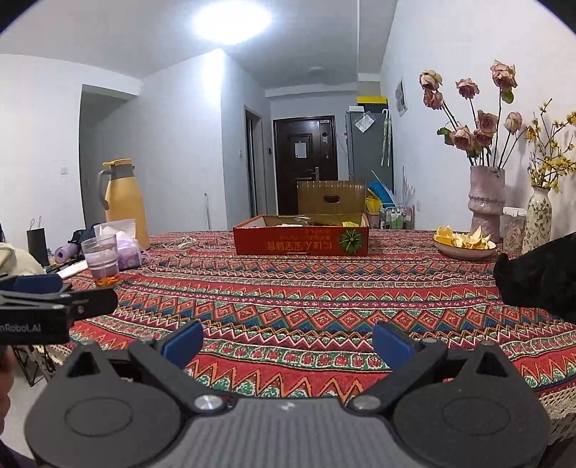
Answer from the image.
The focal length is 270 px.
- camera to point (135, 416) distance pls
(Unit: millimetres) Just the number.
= 41
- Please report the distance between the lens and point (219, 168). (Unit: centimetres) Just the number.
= 306.7
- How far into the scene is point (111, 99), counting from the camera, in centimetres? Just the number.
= 317.9
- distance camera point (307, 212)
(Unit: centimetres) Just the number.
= 153.4
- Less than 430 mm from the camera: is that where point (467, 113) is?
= no
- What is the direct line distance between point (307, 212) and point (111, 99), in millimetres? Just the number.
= 3886
